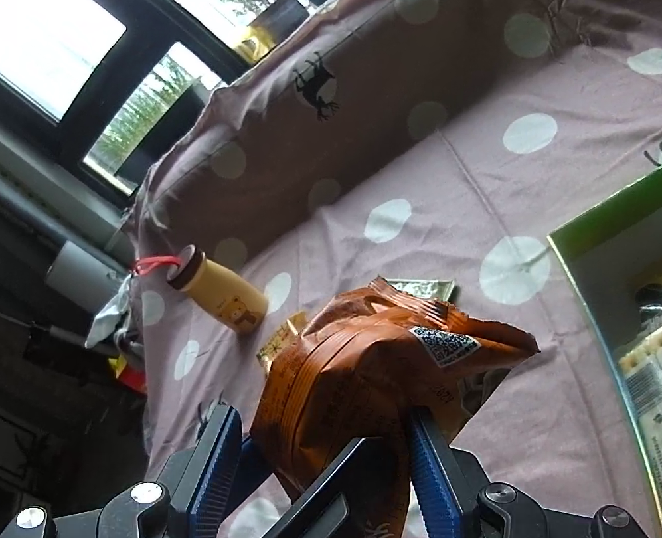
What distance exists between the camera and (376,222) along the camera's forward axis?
0.500 m

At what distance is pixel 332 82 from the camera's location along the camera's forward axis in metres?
0.575

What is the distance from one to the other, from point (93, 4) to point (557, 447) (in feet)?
4.898

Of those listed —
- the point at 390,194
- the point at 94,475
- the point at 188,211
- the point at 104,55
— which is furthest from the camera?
the point at 94,475

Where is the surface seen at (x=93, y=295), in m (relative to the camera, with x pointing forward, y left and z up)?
(1.123, 0.738, -0.070)

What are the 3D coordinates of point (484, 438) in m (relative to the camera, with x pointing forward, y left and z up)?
(0.255, -0.109, -0.116)

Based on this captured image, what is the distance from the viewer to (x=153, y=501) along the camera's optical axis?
0.215ft

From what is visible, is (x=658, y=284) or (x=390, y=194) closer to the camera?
(x=658, y=284)

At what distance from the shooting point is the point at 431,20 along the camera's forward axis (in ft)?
1.651

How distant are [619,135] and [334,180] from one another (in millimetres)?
424

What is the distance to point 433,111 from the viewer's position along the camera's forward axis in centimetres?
55.3

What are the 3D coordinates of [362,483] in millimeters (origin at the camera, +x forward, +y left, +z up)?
(92, -8, -53)

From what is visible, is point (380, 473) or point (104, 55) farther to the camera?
point (104, 55)

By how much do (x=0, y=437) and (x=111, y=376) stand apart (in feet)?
4.129

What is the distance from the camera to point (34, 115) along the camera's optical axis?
109.0 cm

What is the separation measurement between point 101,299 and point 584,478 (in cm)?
129.1

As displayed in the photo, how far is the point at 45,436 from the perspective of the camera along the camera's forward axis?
1862 mm

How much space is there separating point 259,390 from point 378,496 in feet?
1.268

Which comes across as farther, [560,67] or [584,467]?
[560,67]

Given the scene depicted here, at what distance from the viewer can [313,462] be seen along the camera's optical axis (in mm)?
105

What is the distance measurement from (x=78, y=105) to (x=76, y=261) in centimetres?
54.4

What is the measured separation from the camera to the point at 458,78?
0.524 metres

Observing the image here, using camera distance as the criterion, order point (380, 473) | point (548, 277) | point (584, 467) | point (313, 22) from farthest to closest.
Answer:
point (313, 22), point (548, 277), point (584, 467), point (380, 473)
